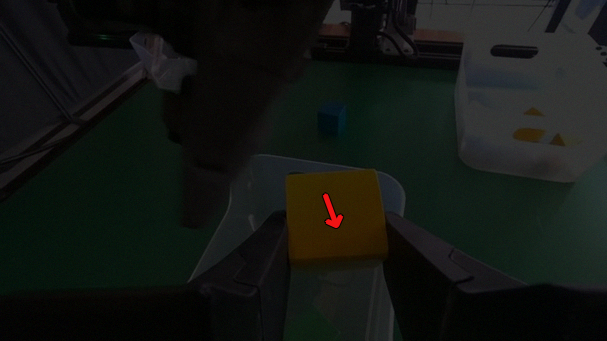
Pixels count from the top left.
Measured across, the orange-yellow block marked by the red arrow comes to 3.1 centimetres.
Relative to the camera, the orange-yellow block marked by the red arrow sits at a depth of 9.4 centimetres.
